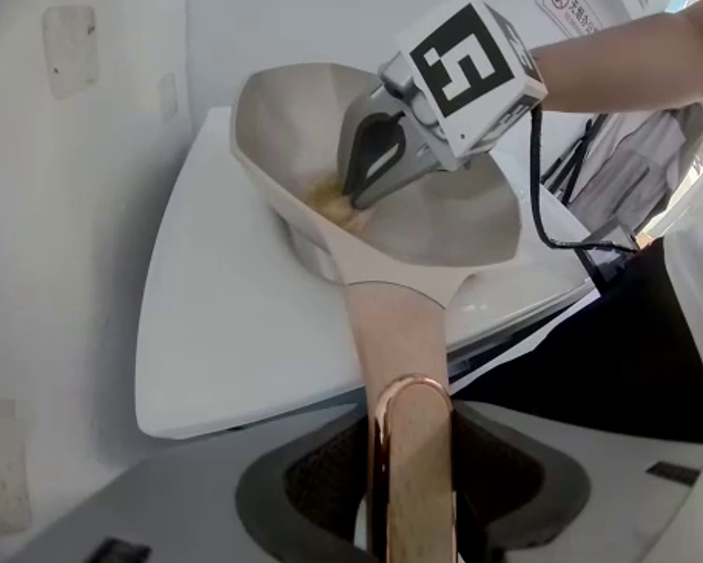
From where this photo was taken, how far away is point (409,164)?
Answer: Around 0.182 m.
Identify whichever of point (432,91) and point (224,266) lies farther from the camera.
Answer: Point (224,266), it's more distant.
What distance separates point (324,330) from the camera?
Answer: 0.145 m, roughly.
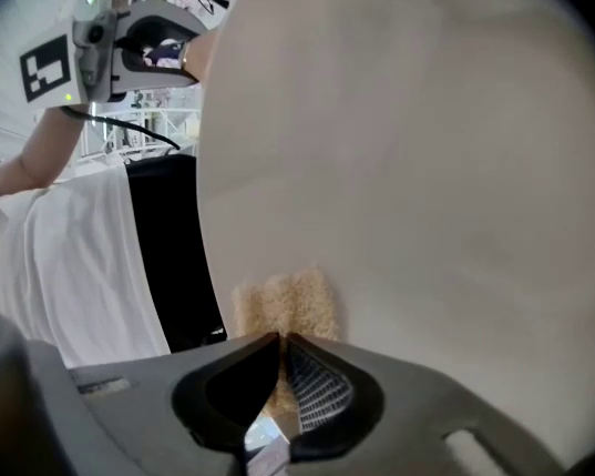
From where this photo was taken, how far away is point (286,363)?
Answer: Around 0.093 m.
Identify whichever of point (284,378) and point (373,373) lies farther from the camera.
Answer: Point (284,378), it's more distant.
What distance separates point (157,373) from the camera?
Answer: 0.039 m, roughly.
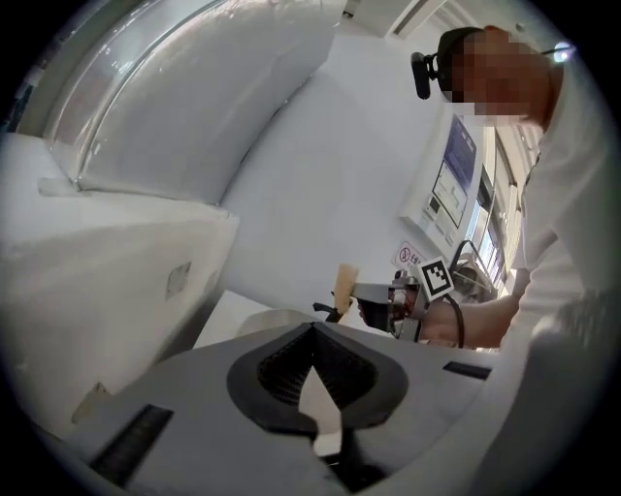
From where this photo was taken, how far away is point (388,327)?
Answer: Around 0.229 m.
Identify whichever of point (204,196) and point (263,282) lies farther from the camera.
Answer: Point (263,282), it's more distant.
What distance separates point (346,136) from the camera?
Answer: 0.439 m, roughly.
